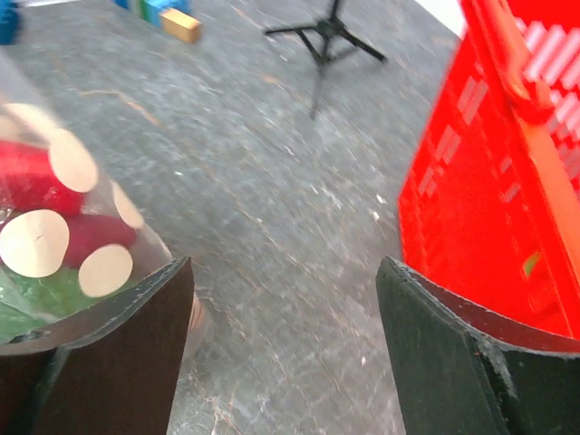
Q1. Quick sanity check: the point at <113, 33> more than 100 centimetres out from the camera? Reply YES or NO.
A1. NO

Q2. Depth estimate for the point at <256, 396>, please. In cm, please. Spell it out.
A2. thirty-two centimetres

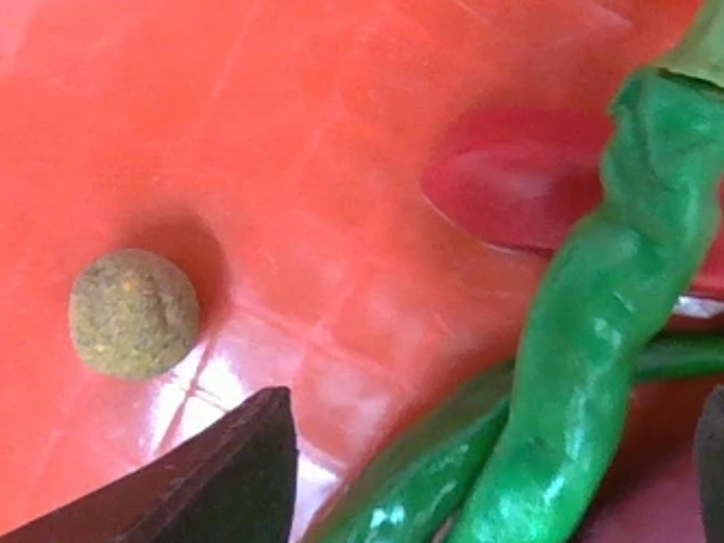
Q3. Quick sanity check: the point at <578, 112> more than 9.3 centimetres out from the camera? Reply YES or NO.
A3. YES

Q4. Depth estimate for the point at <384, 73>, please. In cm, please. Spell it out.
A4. twenty-one centimetres

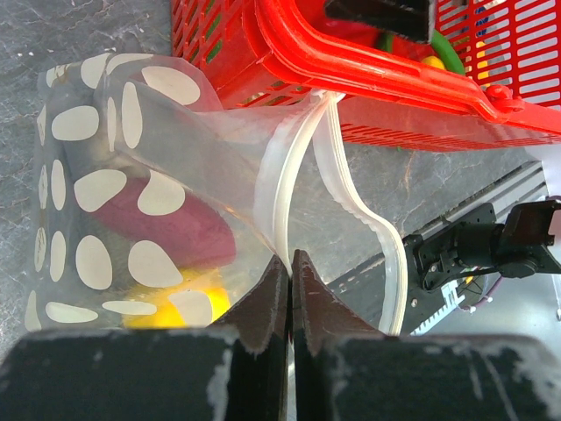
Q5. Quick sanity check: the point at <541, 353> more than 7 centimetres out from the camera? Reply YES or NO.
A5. NO

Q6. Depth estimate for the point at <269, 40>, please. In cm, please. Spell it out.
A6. thirteen centimetres

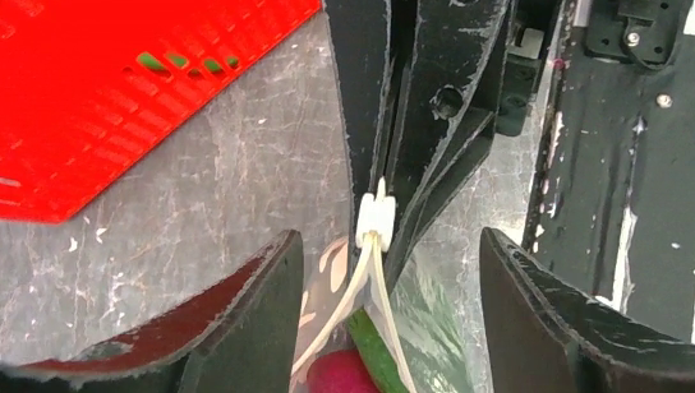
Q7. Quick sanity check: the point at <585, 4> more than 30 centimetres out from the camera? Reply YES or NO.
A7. YES

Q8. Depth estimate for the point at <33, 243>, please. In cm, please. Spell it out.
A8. forty-eight centimetres

